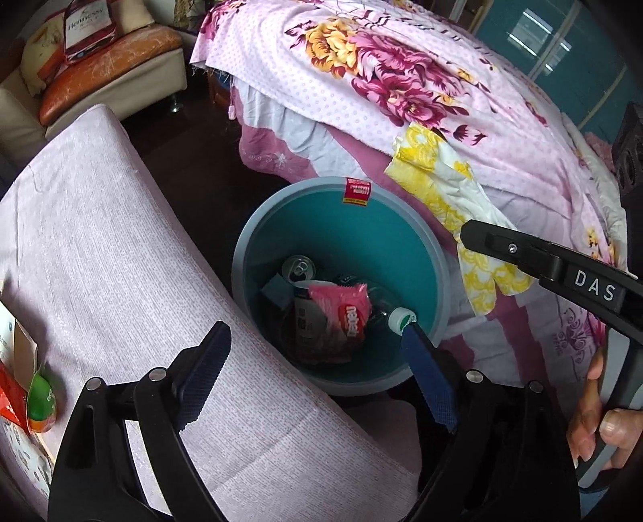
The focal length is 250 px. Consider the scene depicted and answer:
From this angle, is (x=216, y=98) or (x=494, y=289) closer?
(x=494, y=289)

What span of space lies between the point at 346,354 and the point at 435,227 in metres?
0.21

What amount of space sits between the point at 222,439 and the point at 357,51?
421 millimetres

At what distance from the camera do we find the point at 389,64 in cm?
22.3

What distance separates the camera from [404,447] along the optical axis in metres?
0.17

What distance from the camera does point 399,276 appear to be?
0.34m

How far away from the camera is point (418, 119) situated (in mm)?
223

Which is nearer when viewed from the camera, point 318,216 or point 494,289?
point 494,289

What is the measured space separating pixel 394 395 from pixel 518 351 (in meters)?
0.23

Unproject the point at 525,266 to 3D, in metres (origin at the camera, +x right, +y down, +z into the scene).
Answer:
(0.112, 0.003, 0.095)

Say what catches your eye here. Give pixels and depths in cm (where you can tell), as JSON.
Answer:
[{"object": "green-and-white cap", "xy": [402, 319]}, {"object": "pink snack packet", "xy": [349, 317], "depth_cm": 30.2}, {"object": "floral bed", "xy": [402, 80], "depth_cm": 21.6}, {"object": "teal bin", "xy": [440, 257], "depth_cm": 26.2}, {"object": "can", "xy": [298, 268], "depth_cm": 39.2}]

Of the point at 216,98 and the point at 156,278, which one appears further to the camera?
the point at 216,98

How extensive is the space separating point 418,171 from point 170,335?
0.586 ft

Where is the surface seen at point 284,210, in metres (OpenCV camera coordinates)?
(-0.034, -0.056, 0.268)

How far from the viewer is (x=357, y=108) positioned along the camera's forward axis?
284mm

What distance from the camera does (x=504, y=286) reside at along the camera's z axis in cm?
11.9

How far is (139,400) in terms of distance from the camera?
0.172ft

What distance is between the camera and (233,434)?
11.9 cm
